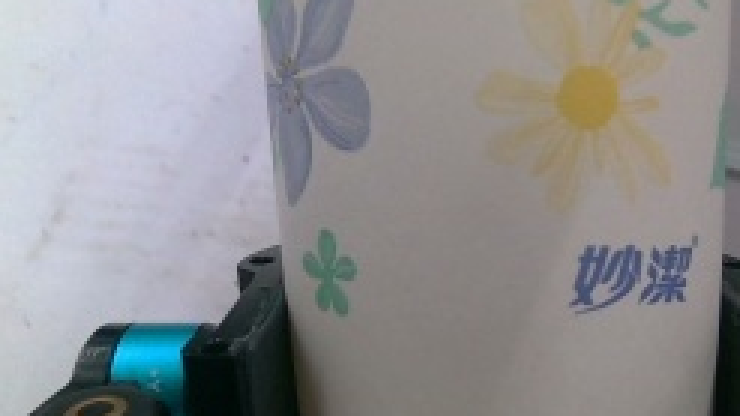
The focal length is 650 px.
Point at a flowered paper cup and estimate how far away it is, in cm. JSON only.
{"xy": [495, 58], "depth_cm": 6.8}
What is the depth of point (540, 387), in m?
0.08
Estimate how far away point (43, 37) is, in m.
0.33
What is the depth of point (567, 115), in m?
0.07
